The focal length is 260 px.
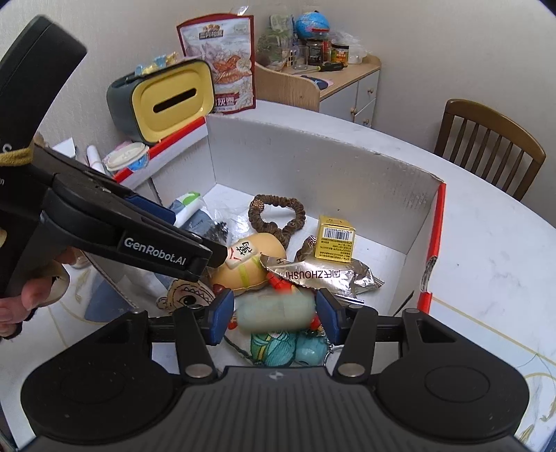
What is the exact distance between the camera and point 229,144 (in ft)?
0.983

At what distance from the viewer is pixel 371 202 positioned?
0.827 feet

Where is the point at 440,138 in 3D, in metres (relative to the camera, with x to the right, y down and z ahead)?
(0.616, -0.350, 0.782)

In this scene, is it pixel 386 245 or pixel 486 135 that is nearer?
pixel 386 245

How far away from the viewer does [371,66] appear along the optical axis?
80.7 cm

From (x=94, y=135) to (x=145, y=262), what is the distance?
0.540m

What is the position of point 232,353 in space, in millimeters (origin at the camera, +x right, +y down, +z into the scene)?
(-38, 106, 210)

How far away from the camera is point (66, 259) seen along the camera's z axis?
0.130 metres

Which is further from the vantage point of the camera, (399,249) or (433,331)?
(399,249)

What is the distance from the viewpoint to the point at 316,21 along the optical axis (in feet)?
2.442

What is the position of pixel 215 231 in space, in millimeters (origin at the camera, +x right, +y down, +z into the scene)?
(-57, -1, 243)

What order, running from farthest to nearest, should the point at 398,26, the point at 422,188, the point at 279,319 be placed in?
the point at 398,26, the point at 422,188, the point at 279,319

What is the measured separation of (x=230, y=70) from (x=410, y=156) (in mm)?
393

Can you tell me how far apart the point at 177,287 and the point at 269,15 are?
0.847 m

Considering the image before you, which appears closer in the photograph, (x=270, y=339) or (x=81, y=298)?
(x=270, y=339)

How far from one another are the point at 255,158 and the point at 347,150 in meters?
0.112

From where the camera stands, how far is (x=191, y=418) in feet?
0.131

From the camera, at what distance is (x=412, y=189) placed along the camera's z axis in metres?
0.215

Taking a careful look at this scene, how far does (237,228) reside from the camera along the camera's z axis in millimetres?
270

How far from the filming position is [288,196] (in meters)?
0.309

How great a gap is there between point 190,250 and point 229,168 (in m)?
0.225

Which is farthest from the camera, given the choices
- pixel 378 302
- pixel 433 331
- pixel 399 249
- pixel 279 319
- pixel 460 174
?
pixel 460 174

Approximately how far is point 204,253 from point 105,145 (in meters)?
0.544
